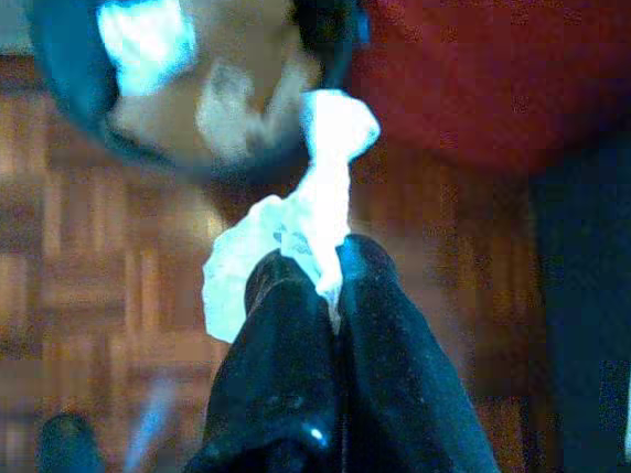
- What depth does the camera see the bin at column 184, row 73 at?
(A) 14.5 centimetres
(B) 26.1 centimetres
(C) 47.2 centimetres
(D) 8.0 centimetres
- (C) 47.2 centimetres
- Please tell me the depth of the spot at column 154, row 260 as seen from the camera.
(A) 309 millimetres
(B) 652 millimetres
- (B) 652 millimetres
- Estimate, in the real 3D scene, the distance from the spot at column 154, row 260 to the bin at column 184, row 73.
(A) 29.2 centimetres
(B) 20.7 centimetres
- (A) 29.2 centimetres
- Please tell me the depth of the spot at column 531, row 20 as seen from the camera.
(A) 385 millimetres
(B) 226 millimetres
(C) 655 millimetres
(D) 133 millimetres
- (A) 385 millimetres
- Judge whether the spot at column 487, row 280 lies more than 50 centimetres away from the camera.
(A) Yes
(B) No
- (A) Yes
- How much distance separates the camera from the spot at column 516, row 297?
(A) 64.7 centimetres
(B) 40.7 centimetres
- (A) 64.7 centimetres
